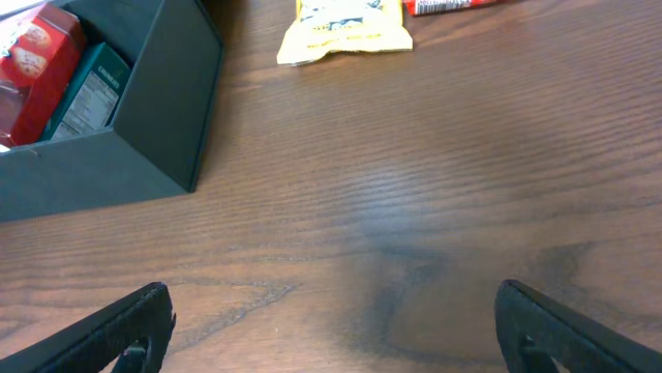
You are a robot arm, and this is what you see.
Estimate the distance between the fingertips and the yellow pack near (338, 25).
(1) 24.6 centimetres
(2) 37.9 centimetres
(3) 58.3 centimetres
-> (1)
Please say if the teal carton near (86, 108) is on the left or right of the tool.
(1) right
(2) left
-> (2)
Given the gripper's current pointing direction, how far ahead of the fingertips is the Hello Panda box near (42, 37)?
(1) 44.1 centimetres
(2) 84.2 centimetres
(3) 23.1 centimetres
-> (3)
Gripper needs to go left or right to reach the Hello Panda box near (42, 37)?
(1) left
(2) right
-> (1)
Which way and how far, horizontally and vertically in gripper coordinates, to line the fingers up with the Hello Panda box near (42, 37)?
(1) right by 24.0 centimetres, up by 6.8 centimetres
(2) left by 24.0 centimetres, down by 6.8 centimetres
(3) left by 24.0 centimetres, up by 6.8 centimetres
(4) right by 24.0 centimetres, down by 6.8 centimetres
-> (3)
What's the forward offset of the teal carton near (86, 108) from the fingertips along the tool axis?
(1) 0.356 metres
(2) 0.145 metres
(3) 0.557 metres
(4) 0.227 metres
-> (4)
